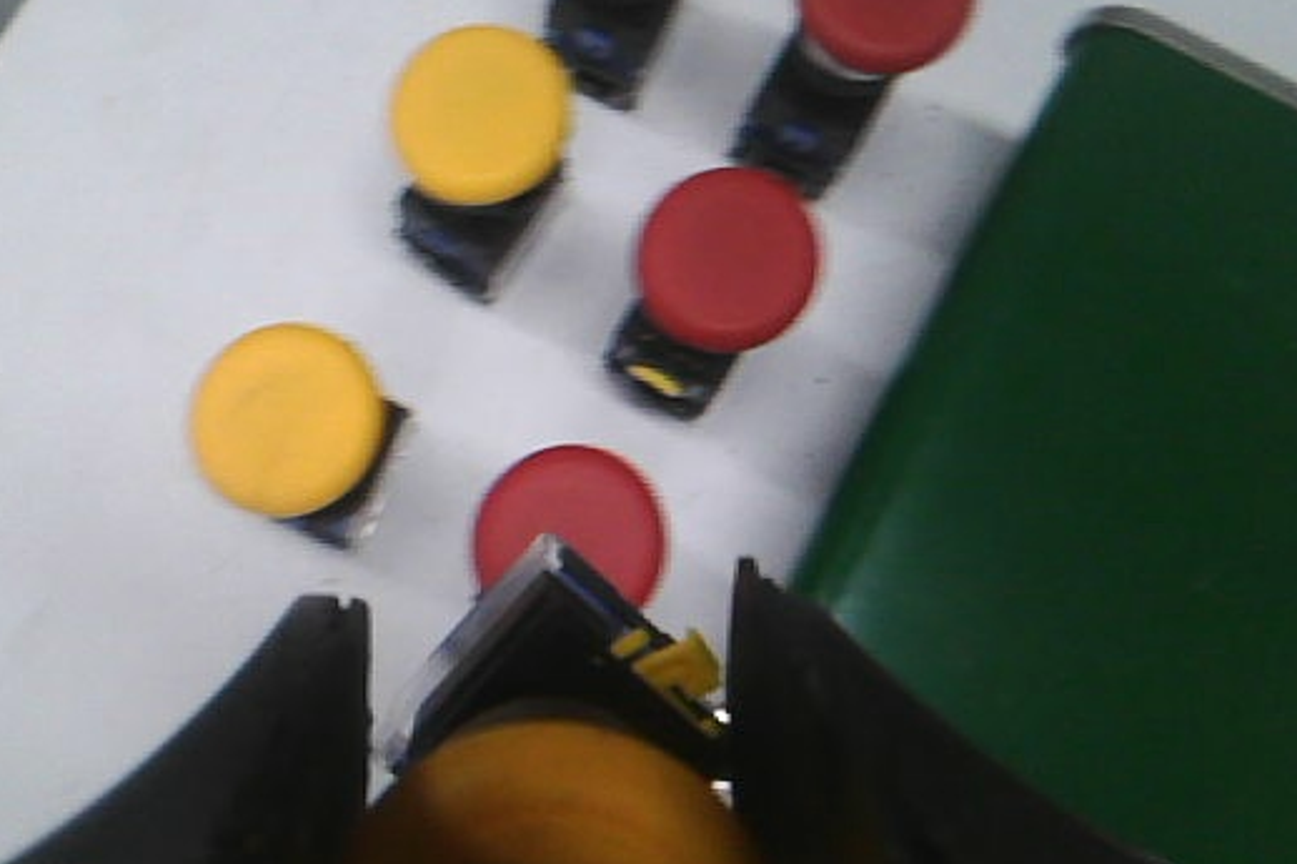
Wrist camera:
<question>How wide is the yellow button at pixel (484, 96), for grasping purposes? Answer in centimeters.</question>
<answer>3.7 cm</answer>
